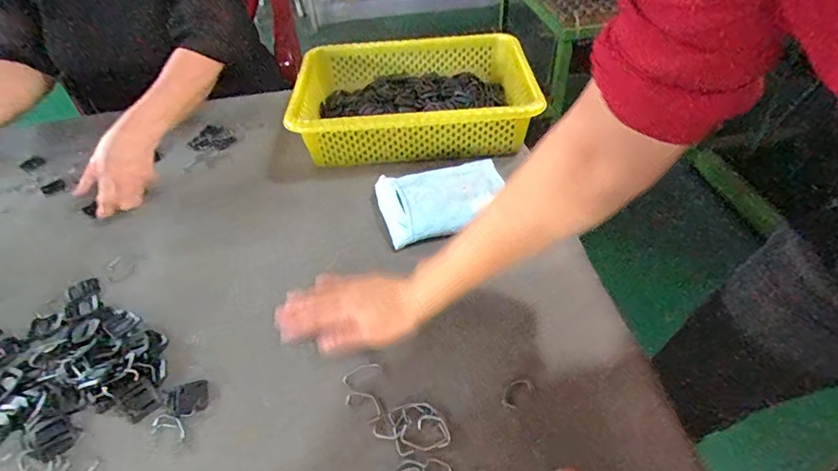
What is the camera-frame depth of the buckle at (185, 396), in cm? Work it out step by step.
Edge pixels: (167, 398), (209, 398)
Physical span across the line of sight ≈ 4.0 cm
Apparent span = 209 - 167 = 42 px
Focal length ≈ 470 px
Distance = focal length × physical span / apparent span = 470 × 4.0 / 42 = 44.8 cm
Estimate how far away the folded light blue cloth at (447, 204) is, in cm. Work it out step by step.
Edge pixels: (381, 215), (504, 179)
Physical span across the line of sight ≈ 16.3 cm
Apparent span = √((504 - 381)² + (215 - 179)²) = 128 px
Distance = focal length × physical span / apparent span = 470 × 16.3 / 128 = 59.9 cm
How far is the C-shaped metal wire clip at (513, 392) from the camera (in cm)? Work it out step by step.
Edge pixels: (503, 405), (529, 380)
Physical span across the line of sight ≈ 3.4 cm
Apparent span = √((529 - 503)² + (405 - 380)²) = 36 px
Distance = focal length × physical span / apparent span = 470 × 3.4 / 36 = 44.4 cm
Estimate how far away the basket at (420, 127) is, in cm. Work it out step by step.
Edge pixels: (282, 122), (547, 104)
Physical span across the line of sight ≈ 41.7 cm
Apparent span = √((547 - 282)² + (122 - 104)²) = 266 px
Distance = focal length × physical span / apparent span = 470 × 41.7 / 266 = 73.7 cm
